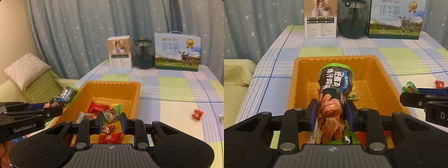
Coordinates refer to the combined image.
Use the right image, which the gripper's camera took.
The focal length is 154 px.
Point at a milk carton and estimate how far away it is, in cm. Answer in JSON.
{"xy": [396, 15], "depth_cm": 61.2}
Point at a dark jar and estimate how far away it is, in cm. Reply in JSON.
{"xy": [353, 20], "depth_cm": 61.5}
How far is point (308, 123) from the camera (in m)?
0.09
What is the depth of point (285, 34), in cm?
68.0
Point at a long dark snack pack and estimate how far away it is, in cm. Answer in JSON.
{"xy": [334, 92], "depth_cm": 15.4}
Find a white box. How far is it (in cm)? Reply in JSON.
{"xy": [320, 15], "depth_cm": 59.6}
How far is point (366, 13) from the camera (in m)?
0.61
